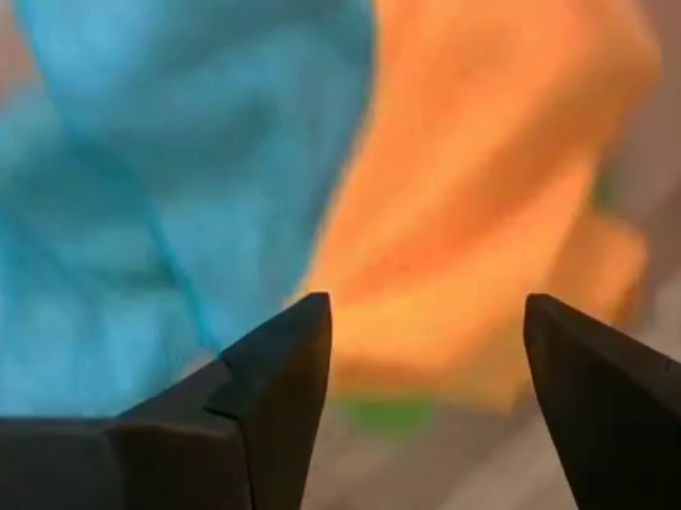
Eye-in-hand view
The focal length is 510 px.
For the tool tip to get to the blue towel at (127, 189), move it 10 centimeters left, 1 centimeter up and 8 centimeters forward.
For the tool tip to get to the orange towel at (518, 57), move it 3 centimeters right, 5 centimeters up and 7 centimeters forward.
